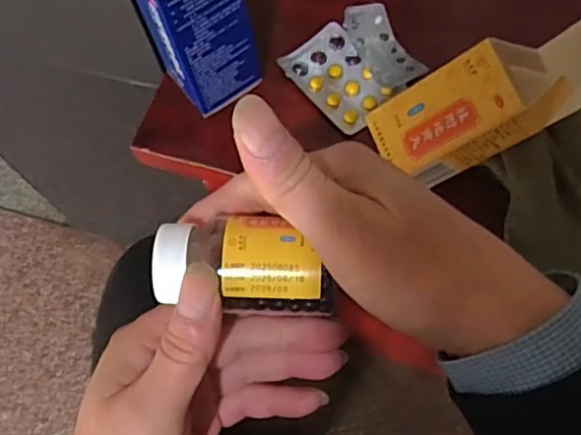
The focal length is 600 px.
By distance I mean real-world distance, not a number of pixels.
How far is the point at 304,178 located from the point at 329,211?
1.5 cm

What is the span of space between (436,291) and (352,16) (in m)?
0.275

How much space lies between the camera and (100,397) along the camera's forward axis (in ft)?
0.769

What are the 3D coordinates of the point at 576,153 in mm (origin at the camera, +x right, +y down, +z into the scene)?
(162, -37, 342)

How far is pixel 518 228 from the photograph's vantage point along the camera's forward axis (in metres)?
0.349

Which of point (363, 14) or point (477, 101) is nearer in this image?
point (477, 101)

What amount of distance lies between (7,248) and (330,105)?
0.790 m

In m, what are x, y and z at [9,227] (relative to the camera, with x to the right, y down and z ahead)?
(-0.473, 0.017, 1.015)

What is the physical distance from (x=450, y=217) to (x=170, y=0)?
0.636 ft

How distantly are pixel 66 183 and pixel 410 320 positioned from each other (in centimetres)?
96.3

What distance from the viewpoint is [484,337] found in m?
0.208

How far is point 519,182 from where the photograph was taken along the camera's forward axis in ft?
1.130

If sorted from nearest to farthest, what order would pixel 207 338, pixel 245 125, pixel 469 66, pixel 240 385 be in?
pixel 245 125
pixel 207 338
pixel 240 385
pixel 469 66

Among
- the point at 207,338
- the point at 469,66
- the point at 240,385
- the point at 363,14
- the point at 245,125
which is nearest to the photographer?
the point at 245,125

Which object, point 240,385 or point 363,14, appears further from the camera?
point 363,14

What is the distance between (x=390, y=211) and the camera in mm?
206

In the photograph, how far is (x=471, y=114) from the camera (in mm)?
316

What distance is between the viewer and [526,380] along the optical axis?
20.8cm

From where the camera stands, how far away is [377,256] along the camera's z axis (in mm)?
204

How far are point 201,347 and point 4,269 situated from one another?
0.874m

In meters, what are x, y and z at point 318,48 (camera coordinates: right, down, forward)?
(0.020, -0.119, 0.426)

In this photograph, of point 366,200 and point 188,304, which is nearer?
point 366,200

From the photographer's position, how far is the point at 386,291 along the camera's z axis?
0.678 ft
